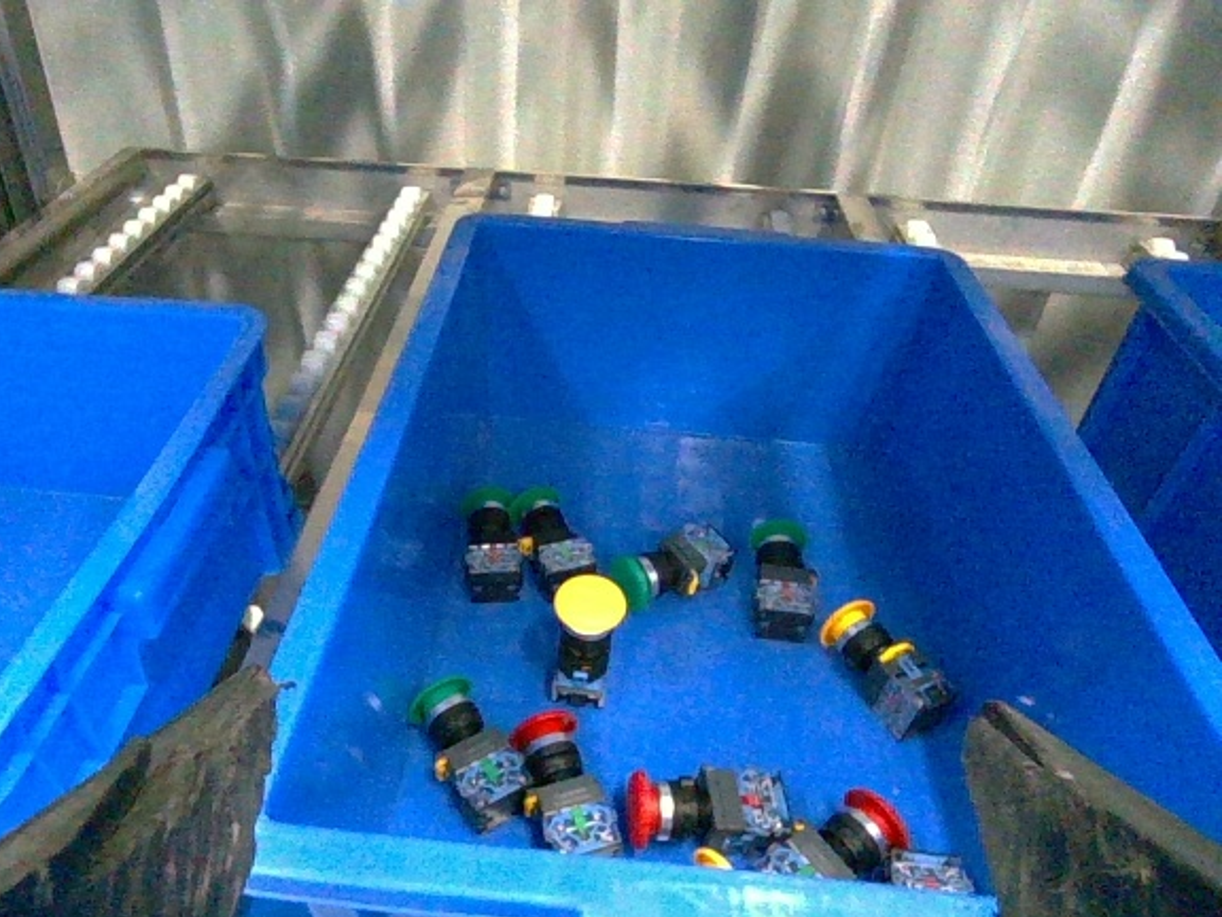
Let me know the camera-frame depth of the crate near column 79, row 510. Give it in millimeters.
620 mm
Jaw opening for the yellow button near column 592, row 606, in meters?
0.042 m
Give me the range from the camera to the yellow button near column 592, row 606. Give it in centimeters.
49.6 cm
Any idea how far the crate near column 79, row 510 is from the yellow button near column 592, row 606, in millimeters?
395 mm
